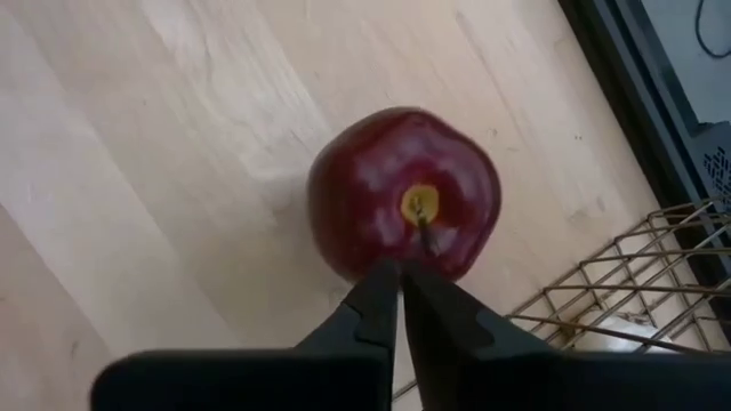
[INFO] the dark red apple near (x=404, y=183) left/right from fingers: right: 0.1 cm
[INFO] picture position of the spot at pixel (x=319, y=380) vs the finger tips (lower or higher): lower
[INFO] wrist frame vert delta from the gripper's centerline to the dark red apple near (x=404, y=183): up: 2.1 cm
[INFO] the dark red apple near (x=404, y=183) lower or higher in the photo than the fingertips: higher
